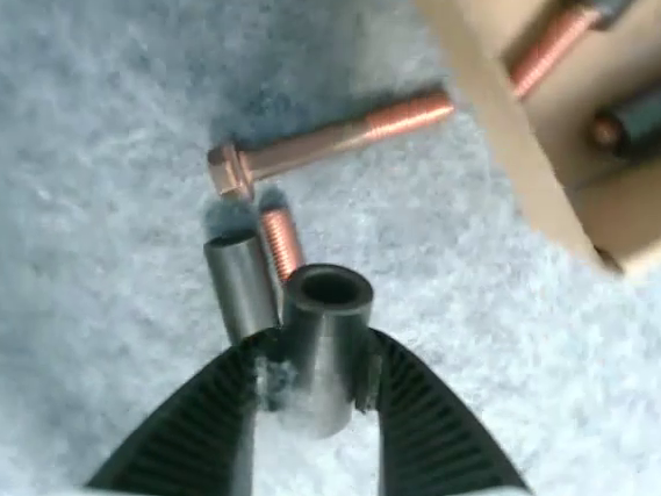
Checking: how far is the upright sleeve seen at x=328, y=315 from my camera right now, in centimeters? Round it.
10 centimeters

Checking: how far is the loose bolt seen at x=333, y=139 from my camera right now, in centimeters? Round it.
16 centimeters

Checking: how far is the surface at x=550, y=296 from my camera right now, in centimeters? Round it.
18 centimeters

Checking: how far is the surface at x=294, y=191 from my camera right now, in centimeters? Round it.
17 centimeters

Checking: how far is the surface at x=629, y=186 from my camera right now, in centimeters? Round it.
15 centimeters

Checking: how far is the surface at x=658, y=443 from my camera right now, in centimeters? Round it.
20 centimeters

